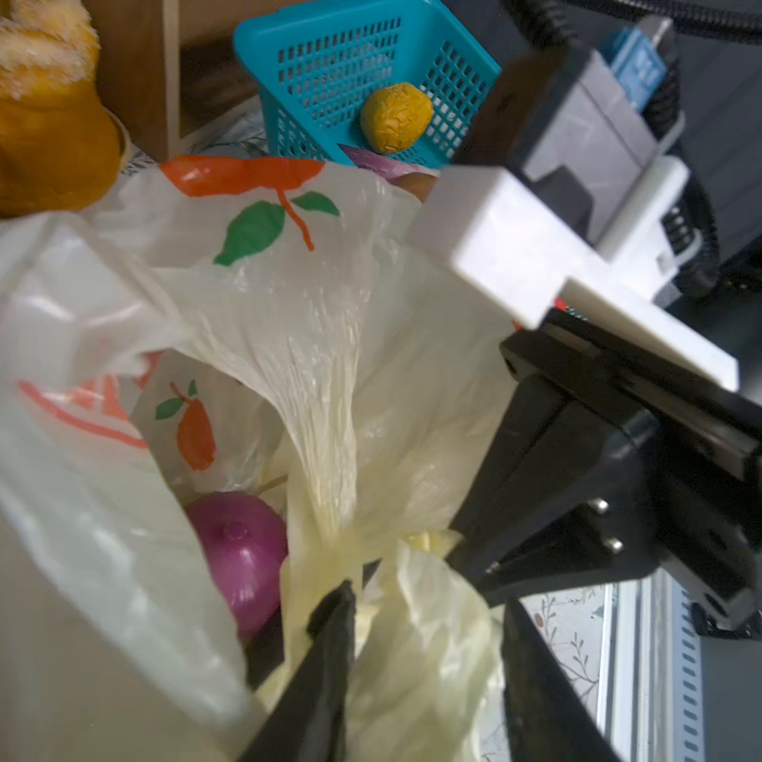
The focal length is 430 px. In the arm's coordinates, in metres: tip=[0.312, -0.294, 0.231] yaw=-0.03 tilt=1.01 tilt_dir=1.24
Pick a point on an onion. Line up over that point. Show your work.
Onion: at (240, 555)
Spot straight below the gripper: (274, 622)
Offset right in the image: about -0.029 m
Offset up in the image: about 0.029 m
Image right, in the arm's axes = (cos(yaw), sin(yaw)) = (cos(-0.03), sin(-0.03)) = (1.000, -0.030)
Image up, in the arm's axes = (-sin(yaw), cos(yaw)) = (0.030, 1.000)
Move = offset right * image right + offset up * image up = -0.029 * (1.000, -0.030) + 0.029 * (0.030, 1.000) = (-0.028, 0.030) m
Goal = tip + move = (0.312, -0.294) + (-0.028, 0.030) = (0.284, -0.264) m
Distance to move = sqrt((-0.028)^2 + 0.030^2) = 0.041 m
Lined up already (within 0.02 m)? 0.041 >= 0.02, so no
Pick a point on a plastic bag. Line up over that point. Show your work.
Plastic bag: at (277, 317)
Spot straight below the gripper: (274, 622)
Offset right in the image: about -0.038 m
Offset up in the image: about 0.088 m
Image right, in the arm's axes = (cos(yaw), sin(yaw)) = (cos(-0.03), sin(-0.03)) = (1.000, -0.030)
Image up, in the arm's axes = (-sin(yaw), cos(yaw)) = (0.030, 1.000)
Move = offset right * image right + offset up * image up = -0.038 * (1.000, -0.030) + 0.088 * (0.030, 1.000) = (-0.035, 0.089) m
Goal = tip + move = (0.312, -0.294) + (-0.035, 0.089) = (0.277, -0.205) m
Distance to move = sqrt((-0.035)^2 + 0.089^2) = 0.096 m
Lined up already (within 0.02 m)? 0.096 >= 0.02, so no
